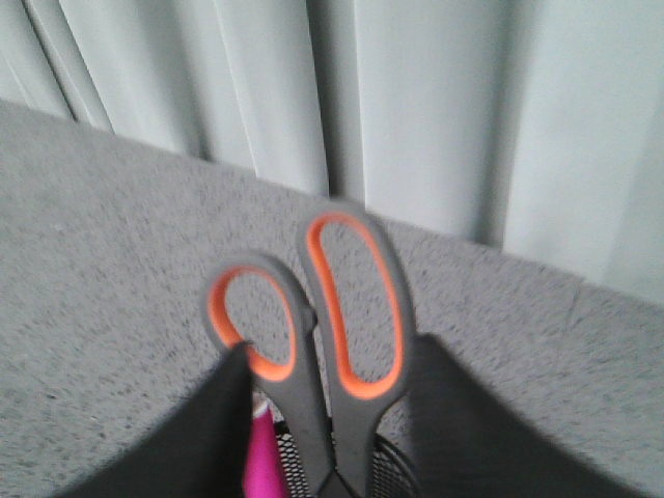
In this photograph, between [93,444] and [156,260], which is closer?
[93,444]

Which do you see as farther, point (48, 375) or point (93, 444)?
point (48, 375)

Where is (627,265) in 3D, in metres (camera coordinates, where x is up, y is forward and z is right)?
(-0.019, 0.353, 0.201)

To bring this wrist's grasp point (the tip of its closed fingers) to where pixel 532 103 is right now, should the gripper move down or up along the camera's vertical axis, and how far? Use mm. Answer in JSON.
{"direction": "up", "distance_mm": 117}

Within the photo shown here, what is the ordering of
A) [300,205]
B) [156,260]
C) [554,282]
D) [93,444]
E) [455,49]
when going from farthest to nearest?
1. [300,205]
2. [156,260]
3. [554,282]
4. [455,49]
5. [93,444]

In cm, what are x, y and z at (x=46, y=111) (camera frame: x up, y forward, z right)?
(15.1, 61.0, -34.5)

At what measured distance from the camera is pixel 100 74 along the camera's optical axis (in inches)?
19.90

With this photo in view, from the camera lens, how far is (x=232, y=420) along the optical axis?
0.084 m

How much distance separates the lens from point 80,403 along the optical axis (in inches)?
12.29

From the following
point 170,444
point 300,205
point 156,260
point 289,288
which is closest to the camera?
point 170,444

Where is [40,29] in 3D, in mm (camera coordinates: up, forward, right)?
(215, 529, -305)

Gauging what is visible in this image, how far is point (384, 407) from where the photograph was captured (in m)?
0.172

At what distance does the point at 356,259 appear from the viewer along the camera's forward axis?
0.395m

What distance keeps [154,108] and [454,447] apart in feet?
1.631

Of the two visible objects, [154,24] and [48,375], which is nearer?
[48,375]

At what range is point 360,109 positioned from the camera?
0.387 meters

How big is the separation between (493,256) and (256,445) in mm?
316

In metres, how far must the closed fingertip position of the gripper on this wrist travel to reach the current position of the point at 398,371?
0.060

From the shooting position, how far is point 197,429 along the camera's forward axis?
0.077 meters

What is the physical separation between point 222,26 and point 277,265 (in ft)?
0.873

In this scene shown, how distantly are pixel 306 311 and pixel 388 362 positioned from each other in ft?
0.546

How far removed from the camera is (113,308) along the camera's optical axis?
1.216 ft

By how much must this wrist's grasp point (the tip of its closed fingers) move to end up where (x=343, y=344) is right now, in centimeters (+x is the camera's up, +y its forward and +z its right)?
(-0.6, 6.0, 0.2)

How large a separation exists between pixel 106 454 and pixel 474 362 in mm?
222

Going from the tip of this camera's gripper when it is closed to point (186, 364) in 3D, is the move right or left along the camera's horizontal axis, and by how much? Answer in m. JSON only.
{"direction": "left", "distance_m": 0.097}

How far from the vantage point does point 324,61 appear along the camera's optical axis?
0.408 metres

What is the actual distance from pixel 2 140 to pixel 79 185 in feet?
0.506
